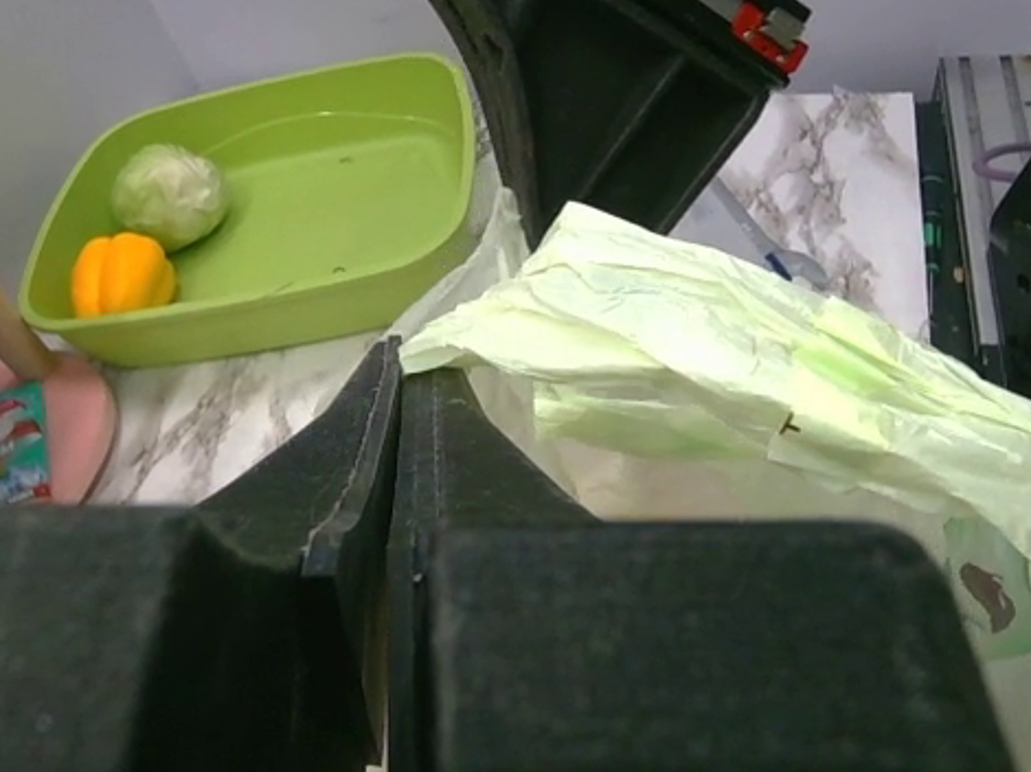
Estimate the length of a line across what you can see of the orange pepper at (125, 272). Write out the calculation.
True size ≈ 7.1 cm
Endpoints: (74, 281), (169, 265)
Apparent size = √((169 − 74)² + (281 − 265)²) = 96 px
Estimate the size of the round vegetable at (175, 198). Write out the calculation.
True size ≈ 8.9 cm
Endpoints: (121, 172), (220, 221)
Apparent size = √((220 − 121)² + (221 − 172)²) = 110 px
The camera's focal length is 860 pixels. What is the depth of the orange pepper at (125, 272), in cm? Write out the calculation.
Distance = focal length × true size ÷ apparent size = 860 × 7.1 ÷ 96 = 63.6 cm
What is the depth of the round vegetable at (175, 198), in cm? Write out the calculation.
Distance = focal length × true size ÷ apparent size = 860 × 8.9 ÷ 110 = 69.6 cm
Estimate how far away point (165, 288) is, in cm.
68.5
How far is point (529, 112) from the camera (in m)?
0.208
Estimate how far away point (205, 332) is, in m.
0.616
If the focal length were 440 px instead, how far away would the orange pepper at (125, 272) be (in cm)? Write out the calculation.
Distance = focal length × true size ÷ apparent size = 440 × 7.1 ÷ 96 = 32.5 cm
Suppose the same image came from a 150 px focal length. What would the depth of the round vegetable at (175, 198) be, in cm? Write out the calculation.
Distance = focal length × true size ÷ apparent size = 150 × 8.9 ÷ 110 = 12.1 cm
